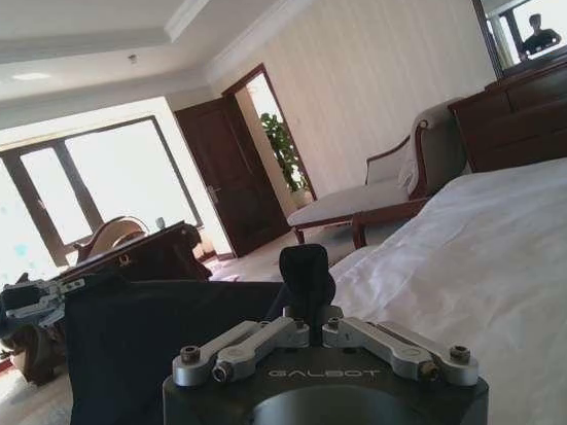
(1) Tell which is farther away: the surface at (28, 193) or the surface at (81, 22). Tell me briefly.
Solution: The more distant is the surface at (28, 193).
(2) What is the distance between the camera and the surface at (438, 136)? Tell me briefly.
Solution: 9.9 ft or so.
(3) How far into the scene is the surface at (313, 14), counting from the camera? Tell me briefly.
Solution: Its depth is about 13.1 ft.
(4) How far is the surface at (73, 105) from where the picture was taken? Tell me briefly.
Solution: 14.2 ft or so.
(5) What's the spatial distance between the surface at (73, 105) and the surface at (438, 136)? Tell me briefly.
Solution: 12.2 ft or so.
